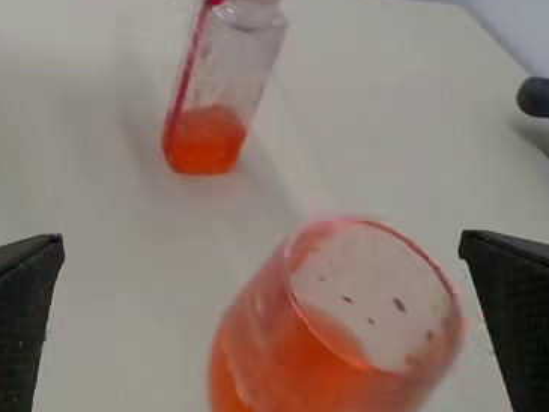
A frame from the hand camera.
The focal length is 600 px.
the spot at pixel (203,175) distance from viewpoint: 45 cm
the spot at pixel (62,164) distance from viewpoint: 41 cm
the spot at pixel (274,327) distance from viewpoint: 18 cm
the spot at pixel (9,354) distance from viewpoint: 7 cm
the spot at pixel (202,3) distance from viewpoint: 37 cm
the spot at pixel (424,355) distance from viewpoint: 19 cm
